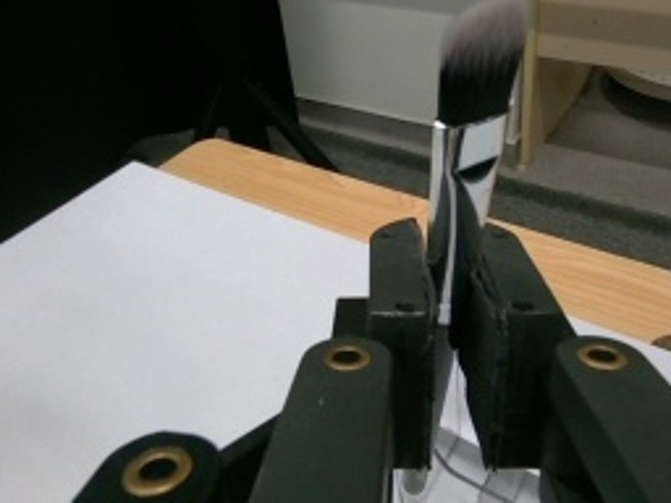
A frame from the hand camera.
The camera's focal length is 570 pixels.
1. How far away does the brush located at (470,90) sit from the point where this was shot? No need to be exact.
~8 centimeters
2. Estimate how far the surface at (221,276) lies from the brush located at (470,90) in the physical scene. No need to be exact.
~41 centimeters
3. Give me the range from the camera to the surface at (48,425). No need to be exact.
~38 centimeters
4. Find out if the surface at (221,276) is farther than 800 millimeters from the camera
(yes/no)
no
